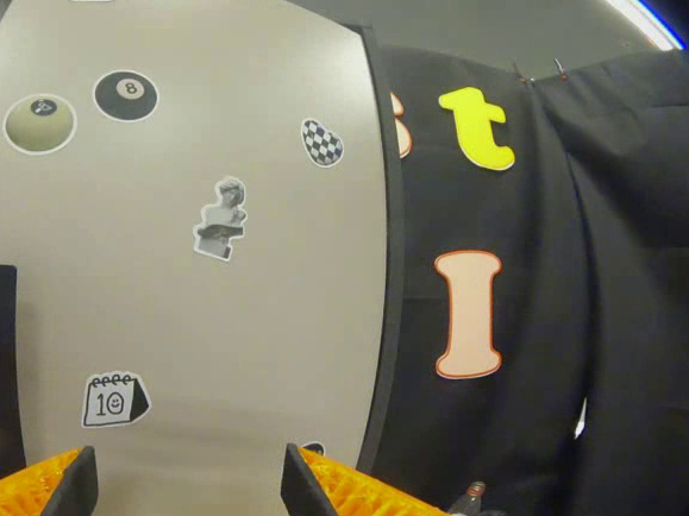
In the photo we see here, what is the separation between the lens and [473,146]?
928 mm

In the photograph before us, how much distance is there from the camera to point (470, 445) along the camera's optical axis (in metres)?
0.81

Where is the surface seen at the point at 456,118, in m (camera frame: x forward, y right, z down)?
(0.937, 0.321, -0.410)

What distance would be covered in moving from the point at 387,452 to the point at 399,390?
16.6 cm

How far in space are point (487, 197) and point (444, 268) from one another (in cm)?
23.7

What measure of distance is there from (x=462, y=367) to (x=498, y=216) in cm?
40.4

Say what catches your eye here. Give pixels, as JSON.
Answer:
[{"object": "calendar page", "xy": [114, 398]}, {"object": "chequered egg", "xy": [324, 143]}, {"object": "bust", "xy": [220, 220]}, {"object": "shoe cabinet", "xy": [168, 310]}]

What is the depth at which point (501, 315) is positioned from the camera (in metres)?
0.86

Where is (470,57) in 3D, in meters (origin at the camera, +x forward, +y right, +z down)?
(0.994, 0.452, -0.684)

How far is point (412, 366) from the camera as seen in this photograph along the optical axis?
2.666 ft

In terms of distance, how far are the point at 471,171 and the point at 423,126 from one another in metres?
0.17

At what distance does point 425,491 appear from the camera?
77.6 cm

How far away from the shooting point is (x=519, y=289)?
881mm

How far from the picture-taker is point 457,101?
37.34 inches

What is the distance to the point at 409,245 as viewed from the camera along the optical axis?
0.85 m
